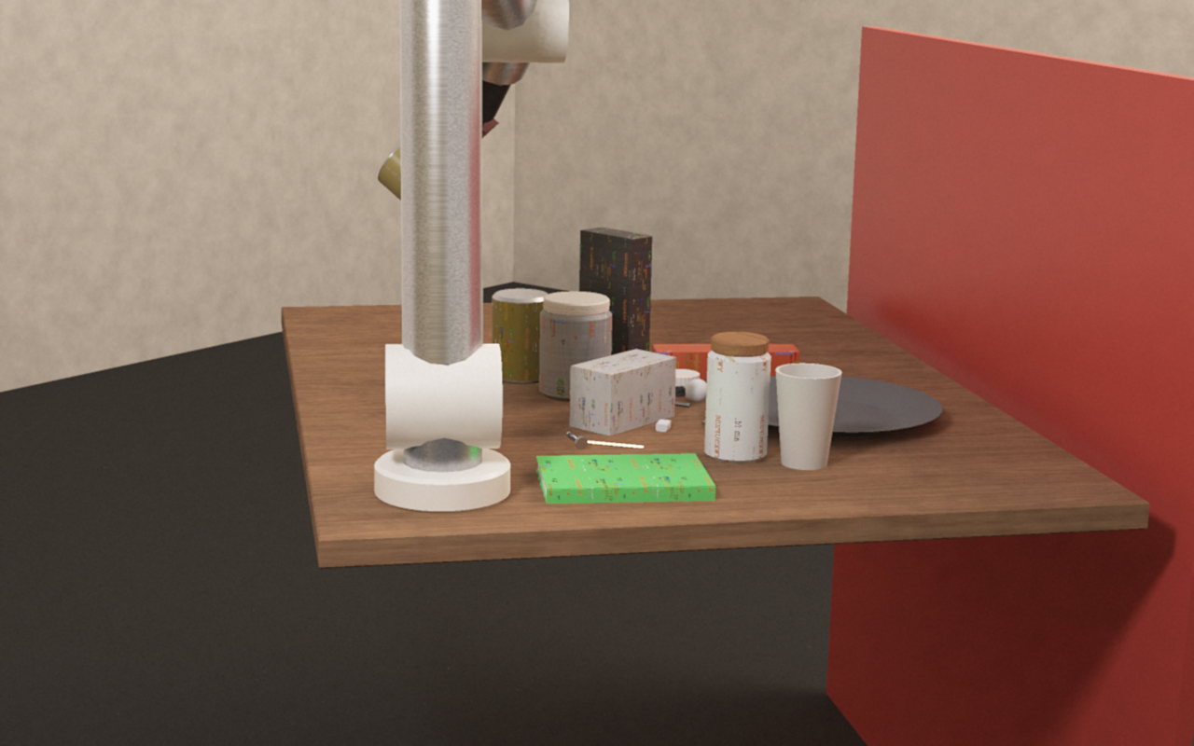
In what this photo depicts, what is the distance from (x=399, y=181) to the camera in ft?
7.302

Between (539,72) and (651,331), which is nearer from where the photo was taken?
(651,331)

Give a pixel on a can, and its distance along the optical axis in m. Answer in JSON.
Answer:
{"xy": [518, 333], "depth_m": 2.286}

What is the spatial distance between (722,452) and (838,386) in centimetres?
14.3

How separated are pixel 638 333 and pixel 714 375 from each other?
37.5cm

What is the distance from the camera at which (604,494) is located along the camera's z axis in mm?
1834

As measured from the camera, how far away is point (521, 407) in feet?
7.207

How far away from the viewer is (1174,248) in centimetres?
191.1

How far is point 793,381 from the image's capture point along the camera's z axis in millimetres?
1935

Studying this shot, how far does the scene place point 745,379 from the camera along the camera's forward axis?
6.399 feet

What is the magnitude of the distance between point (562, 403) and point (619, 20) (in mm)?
4109

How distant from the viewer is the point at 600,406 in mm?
2077

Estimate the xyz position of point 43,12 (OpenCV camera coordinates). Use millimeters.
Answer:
(-1472, -959, 4857)

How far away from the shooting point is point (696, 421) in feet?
7.041

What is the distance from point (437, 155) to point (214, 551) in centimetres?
212.5

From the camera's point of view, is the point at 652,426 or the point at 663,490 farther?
the point at 652,426

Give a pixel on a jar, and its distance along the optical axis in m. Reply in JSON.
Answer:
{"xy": [737, 397], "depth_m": 1.955}

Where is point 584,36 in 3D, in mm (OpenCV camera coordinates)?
(-43, -1149, 6240)

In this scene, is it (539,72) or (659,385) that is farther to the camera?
(539,72)
